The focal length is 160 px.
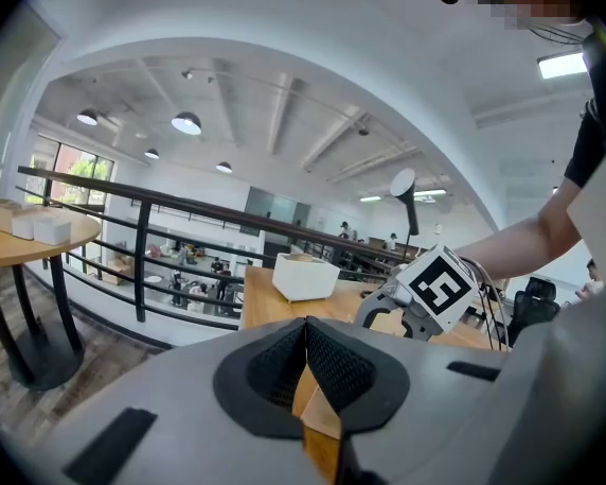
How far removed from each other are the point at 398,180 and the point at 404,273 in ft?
2.320

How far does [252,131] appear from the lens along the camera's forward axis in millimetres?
4369

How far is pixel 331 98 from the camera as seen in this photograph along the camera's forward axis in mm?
2553

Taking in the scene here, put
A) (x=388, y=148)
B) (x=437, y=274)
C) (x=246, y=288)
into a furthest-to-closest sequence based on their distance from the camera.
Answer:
(x=388, y=148) > (x=246, y=288) > (x=437, y=274)

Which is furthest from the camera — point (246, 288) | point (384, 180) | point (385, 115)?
point (384, 180)

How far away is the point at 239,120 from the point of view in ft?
12.699

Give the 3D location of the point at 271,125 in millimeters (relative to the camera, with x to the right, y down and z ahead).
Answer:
(-911, -3410, 4003)

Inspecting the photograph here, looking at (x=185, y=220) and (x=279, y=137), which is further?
(x=185, y=220)

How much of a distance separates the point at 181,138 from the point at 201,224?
3.446 metres

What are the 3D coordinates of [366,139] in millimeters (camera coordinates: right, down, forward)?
(1648, -2673, 3579)

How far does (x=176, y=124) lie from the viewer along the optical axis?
1.835 meters

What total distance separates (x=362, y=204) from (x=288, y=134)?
14.140ft

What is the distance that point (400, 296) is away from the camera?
183 millimetres

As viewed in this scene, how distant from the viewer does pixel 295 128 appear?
4029mm

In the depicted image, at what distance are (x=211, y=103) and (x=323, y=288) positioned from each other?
16.837 ft

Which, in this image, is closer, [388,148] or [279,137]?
[388,148]

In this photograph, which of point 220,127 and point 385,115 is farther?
point 220,127

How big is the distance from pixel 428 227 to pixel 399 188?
5636mm

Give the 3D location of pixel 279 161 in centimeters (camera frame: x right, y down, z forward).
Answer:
(-93.6, -317.8, 585.5)

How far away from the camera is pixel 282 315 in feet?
1.375

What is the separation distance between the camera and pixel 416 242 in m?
5.111

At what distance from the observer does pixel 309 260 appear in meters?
0.636

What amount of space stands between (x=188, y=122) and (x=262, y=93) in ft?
6.483
